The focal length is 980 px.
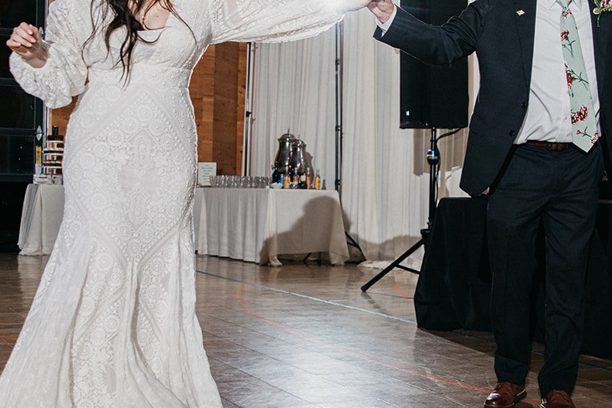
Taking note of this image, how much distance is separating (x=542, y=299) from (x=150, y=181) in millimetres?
2249

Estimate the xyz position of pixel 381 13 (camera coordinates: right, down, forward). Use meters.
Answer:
(0.24, -0.59, 3.03)

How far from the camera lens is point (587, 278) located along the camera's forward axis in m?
4.16

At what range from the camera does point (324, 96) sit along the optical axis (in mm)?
10247

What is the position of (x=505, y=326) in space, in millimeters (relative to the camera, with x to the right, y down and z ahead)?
(640, 390, 3249)

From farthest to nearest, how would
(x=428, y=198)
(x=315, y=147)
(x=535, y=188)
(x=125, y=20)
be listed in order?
(x=315, y=147) > (x=428, y=198) > (x=535, y=188) > (x=125, y=20)

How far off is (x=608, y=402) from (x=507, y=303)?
60 centimetres

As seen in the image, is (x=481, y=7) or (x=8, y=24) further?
(x=8, y=24)

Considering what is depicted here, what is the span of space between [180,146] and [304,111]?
7905mm

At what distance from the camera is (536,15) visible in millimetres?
3183

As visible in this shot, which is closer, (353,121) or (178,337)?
(178,337)

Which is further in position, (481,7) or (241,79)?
(241,79)

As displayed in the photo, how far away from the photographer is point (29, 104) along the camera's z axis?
35.7 ft

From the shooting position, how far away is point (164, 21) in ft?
8.84

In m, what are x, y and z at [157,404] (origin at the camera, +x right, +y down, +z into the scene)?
(-0.40, 0.53, 2.64)

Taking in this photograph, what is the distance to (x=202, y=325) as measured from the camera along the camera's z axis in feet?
16.4

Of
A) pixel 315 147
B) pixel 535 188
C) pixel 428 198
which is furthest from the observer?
pixel 315 147

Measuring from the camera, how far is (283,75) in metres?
11.0

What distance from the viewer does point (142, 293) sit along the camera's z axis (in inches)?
106

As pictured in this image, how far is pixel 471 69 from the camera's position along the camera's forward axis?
8060mm

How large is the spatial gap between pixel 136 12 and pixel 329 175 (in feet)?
24.8

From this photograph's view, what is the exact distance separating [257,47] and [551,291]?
8.78 m

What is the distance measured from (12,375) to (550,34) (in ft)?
6.38
